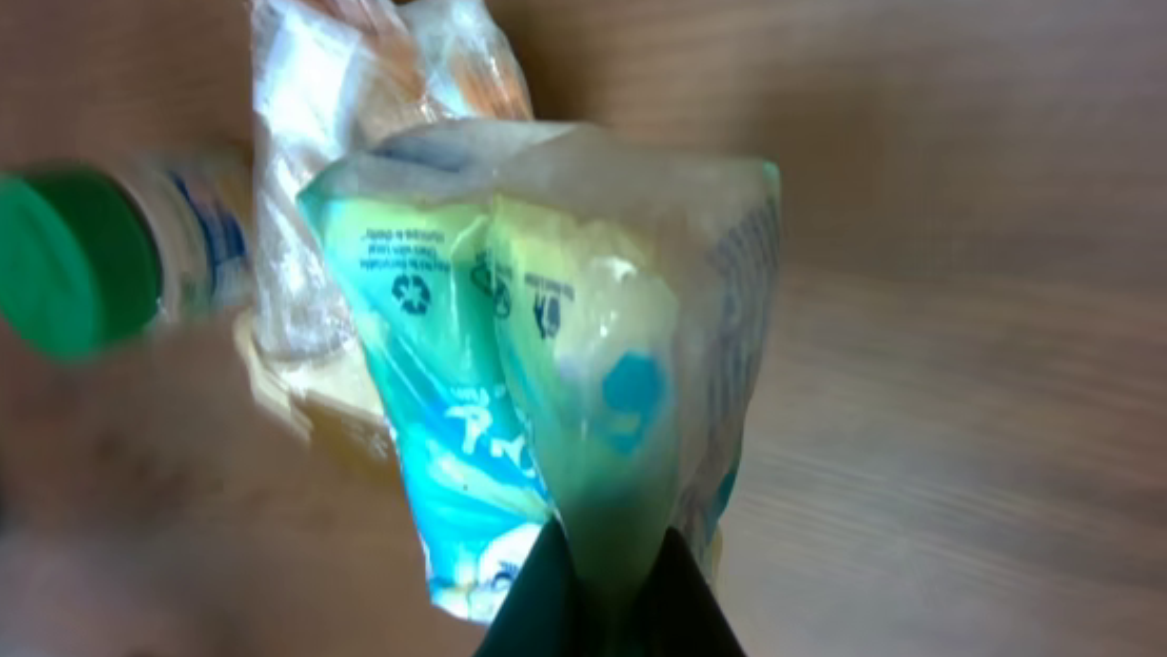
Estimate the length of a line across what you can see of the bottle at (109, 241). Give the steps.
True size: about 5.9 cm
Edges: (105, 170), (115, 342)
Size in the image = sqrt((115 - 105)^2 + (342 - 170)^2) = 172 px
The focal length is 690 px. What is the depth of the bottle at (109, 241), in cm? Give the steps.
Depth = focal length * true size / size in the image = 690 * 5.9 / 172 = 23.7 cm
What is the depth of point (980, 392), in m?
0.203
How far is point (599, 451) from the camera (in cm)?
8.2
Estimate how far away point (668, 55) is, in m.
0.206
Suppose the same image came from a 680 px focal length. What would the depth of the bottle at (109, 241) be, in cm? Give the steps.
Depth = focal length * true size / size in the image = 680 * 5.9 / 172 = 23.3 cm
